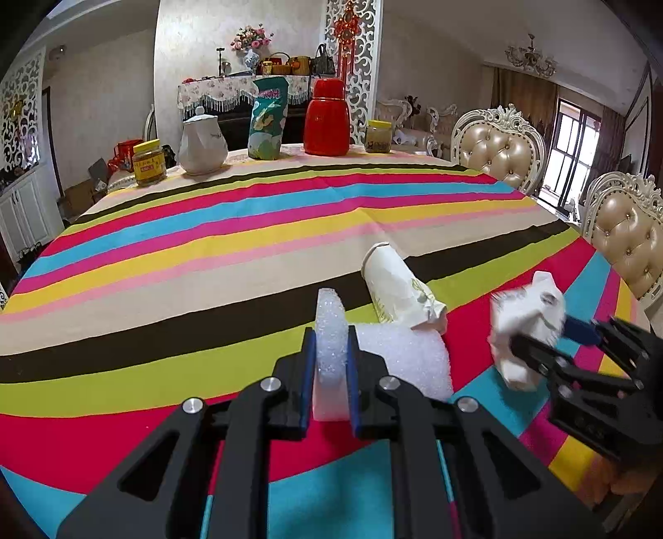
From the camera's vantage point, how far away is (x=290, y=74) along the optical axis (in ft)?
6.255

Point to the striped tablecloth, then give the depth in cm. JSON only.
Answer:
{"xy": [207, 265], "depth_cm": 25.7}

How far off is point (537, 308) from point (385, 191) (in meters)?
0.383

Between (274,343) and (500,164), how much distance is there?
1.285 meters

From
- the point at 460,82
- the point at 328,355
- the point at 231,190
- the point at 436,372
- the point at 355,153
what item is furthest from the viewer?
the point at 460,82

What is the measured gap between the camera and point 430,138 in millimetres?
2867

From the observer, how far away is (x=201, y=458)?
0.047m

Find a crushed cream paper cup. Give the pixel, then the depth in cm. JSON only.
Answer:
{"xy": [398, 290], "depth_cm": 18.1}

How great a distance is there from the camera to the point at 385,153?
76.1 centimetres

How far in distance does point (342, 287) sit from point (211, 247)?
16.7 centimetres

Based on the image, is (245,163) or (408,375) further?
(245,163)

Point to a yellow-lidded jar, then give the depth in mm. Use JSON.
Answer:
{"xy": [149, 162], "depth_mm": 463}

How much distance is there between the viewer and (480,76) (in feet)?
10.911

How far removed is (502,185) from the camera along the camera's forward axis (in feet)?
2.158

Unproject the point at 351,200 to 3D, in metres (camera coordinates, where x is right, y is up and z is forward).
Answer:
(0.032, 0.120, 0.414)

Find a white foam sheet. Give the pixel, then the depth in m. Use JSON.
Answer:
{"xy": [398, 357], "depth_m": 0.128}

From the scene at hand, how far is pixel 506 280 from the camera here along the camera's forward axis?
0.271 meters

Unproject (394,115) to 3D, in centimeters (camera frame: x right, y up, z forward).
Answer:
(81.8, 206.9, 285.0)

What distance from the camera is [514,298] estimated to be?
153mm

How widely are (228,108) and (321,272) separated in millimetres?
2253

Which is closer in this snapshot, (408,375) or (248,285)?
(408,375)
